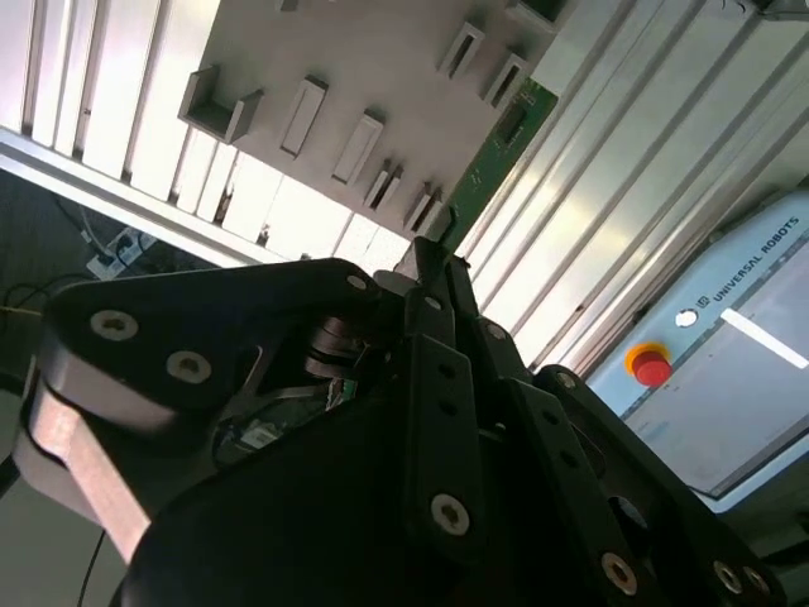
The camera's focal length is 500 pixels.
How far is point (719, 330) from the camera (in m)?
0.418
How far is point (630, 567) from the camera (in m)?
0.069
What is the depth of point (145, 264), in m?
1.347
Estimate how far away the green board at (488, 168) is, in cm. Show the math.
Real size ≈ 5.6 cm
Edges: (441, 241), (542, 88)
Size in pixels = √((542 − 441)² + (241 − 88)²) = 183 px
Distance = focal length × real size ÷ size in pixels = 500 × 5.6 ÷ 183 = 15.3 cm
